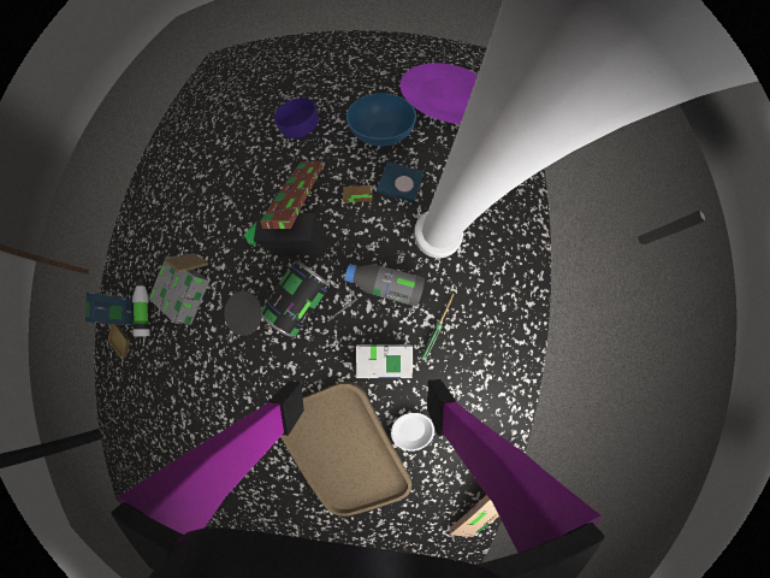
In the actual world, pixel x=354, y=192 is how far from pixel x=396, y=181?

Roughly 83 millimetres

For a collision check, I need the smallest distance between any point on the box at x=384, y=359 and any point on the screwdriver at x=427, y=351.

Roughly 18 millimetres

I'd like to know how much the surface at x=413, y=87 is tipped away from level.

Roughly 16°

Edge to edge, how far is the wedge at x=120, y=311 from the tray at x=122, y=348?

Roughly 16 millimetres

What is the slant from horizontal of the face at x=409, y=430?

Roughly 0°

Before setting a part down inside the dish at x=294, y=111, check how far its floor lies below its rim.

Roughly 39 millimetres

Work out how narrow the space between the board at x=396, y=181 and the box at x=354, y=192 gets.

Roughly 8 millimetres

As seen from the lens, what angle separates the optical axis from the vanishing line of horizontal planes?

Roughly 82°

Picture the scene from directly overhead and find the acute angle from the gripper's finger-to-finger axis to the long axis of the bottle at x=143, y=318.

Roughly 84°

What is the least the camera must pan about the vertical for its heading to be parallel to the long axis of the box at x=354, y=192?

Roughly 86°

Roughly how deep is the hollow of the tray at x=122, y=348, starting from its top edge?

Roughly 11 millimetres

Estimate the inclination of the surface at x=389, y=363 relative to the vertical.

Roughly 90°

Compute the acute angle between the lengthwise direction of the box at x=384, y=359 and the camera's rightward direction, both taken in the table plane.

Roughly 0°

